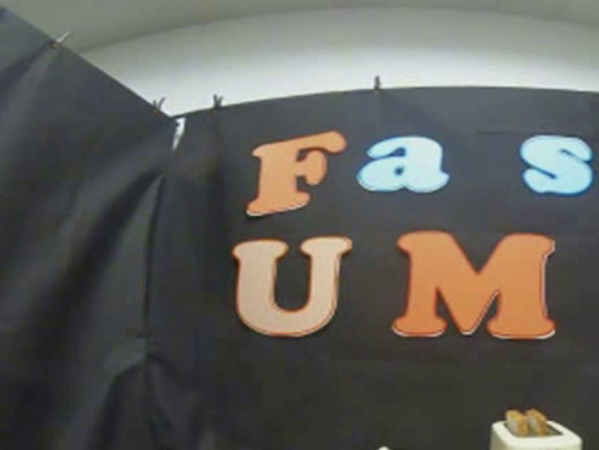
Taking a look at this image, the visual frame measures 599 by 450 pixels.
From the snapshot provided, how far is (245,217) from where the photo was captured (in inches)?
50.03

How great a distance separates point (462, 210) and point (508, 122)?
336mm

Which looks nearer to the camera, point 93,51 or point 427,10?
point 427,10

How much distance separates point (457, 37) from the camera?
5.316 feet

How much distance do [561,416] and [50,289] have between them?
122.5 centimetres

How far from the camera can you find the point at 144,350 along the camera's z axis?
45.82 inches

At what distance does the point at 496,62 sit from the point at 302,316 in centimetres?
125.7

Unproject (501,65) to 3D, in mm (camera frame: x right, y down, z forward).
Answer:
(682, -713, 1507)

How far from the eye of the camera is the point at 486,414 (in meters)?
0.852

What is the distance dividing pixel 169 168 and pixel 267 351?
28.09 inches

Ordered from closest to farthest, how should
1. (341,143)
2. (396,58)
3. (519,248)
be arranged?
(519,248), (341,143), (396,58)

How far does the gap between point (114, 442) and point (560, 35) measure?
2187 mm

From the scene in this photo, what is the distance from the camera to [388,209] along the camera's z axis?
1.133 meters

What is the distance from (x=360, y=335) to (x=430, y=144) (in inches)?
23.26

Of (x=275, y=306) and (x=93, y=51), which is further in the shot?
(x=93, y=51)

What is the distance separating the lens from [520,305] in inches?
36.28

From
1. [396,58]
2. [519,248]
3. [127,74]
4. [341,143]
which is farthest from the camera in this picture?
[127,74]

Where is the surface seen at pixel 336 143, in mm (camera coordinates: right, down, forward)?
(91, -261, 1263)

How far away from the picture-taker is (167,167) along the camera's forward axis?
142.0 centimetres

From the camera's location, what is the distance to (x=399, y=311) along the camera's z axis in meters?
1.019

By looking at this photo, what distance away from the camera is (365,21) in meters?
1.763

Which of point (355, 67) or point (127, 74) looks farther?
point (127, 74)

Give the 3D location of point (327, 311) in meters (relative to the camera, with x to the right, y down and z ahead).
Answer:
(0.065, 0.233, 1.082)
